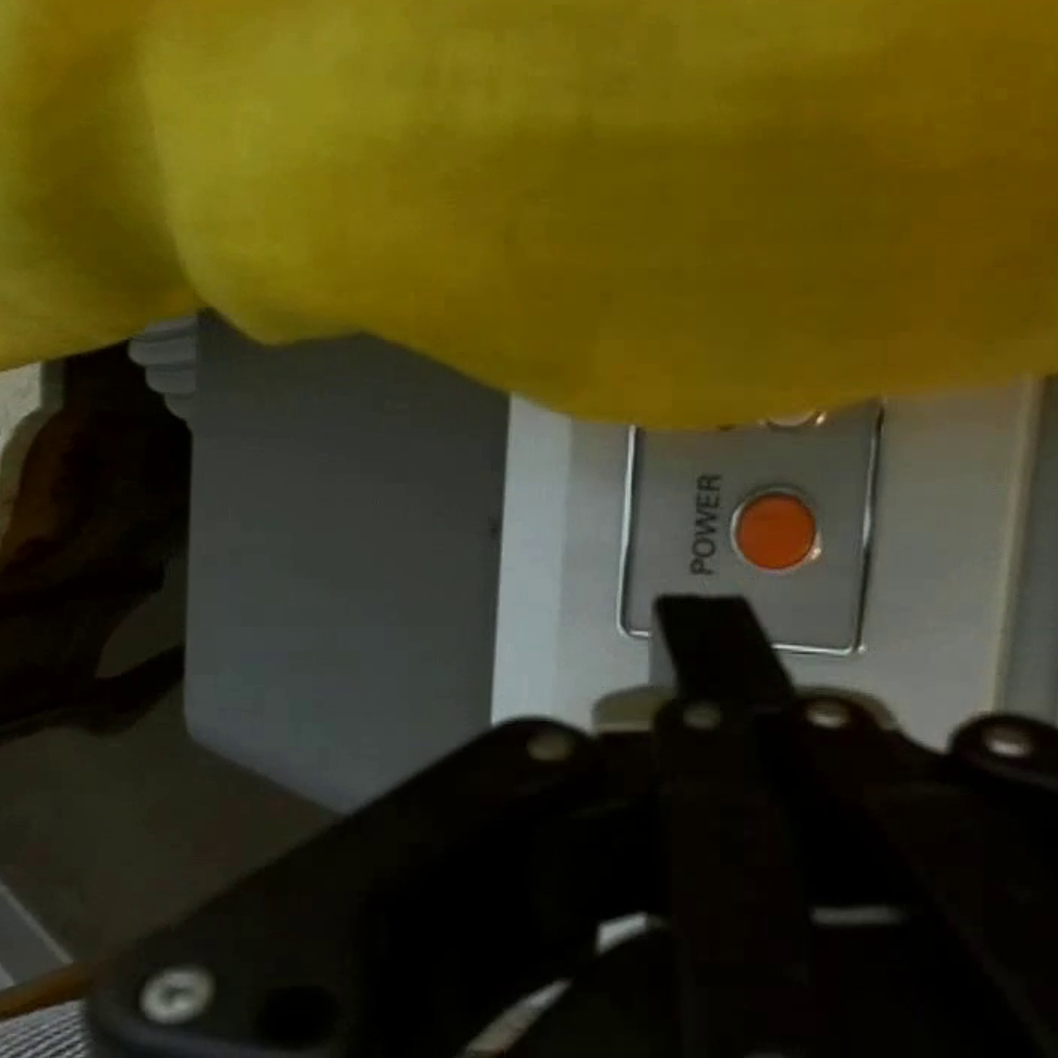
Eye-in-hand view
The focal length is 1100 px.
Would you mind estimating how wide the orange button is (centimetres)?
Answer: 1.6 cm
How much distance separates the camera from the orange button?
A: 34.2 cm
B: 21.5 cm
Answer: B
how far apart the orange button near (774, 531) and the silver control panel near (834, 593)
(in centimetres)
Answer: 1.7 cm
